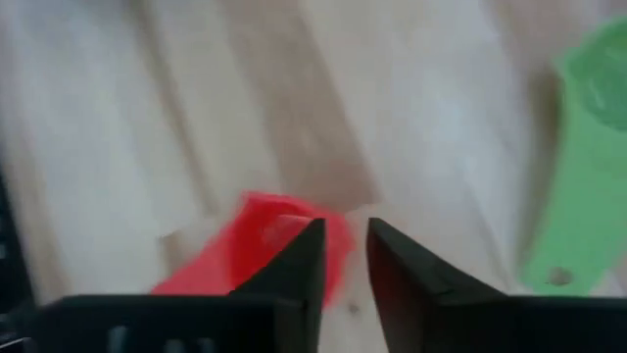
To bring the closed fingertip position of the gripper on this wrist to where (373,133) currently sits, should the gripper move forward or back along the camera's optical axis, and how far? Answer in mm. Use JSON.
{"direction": "forward", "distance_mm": 61}

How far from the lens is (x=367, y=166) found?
0.556ft

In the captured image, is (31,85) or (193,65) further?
(31,85)

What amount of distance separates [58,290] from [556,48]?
32.3 centimetres

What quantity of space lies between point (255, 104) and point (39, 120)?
6.24 inches

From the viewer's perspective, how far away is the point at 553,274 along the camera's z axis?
135 mm

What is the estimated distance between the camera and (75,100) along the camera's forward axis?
21.1 cm

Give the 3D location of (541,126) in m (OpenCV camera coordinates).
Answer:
(0.108, -0.026, 0.153)

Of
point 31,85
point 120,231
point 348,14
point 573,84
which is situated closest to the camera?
point 573,84

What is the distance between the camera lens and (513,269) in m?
0.152

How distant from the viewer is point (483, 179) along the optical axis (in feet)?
0.516

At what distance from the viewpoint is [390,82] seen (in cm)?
16.9

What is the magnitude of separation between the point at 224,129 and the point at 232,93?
2.2 centimetres

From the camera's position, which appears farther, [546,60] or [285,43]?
[285,43]

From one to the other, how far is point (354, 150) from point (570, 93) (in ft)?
0.320

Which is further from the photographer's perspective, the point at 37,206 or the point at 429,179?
the point at 37,206

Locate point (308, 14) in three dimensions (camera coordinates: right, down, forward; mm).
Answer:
(-6, -94, 181)

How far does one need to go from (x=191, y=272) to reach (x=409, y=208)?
127 mm

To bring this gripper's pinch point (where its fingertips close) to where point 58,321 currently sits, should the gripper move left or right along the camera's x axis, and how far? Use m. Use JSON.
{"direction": "left", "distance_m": 0.039}

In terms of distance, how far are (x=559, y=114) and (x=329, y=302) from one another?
5.82 inches

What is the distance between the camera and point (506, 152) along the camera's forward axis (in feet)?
0.511

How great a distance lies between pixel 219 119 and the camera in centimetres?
18.9

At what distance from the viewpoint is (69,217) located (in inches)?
8.16

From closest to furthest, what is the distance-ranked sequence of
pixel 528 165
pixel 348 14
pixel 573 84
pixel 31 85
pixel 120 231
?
pixel 573 84 → pixel 528 165 → pixel 348 14 → pixel 120 231 → pixel 31 85

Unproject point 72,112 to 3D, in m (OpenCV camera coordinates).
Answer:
(-0.166, -0.045, 0.211)

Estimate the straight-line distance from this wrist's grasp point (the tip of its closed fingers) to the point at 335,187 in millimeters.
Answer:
65

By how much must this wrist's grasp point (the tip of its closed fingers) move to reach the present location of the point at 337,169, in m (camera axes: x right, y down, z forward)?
(-0.001, -0.024, 0.064)
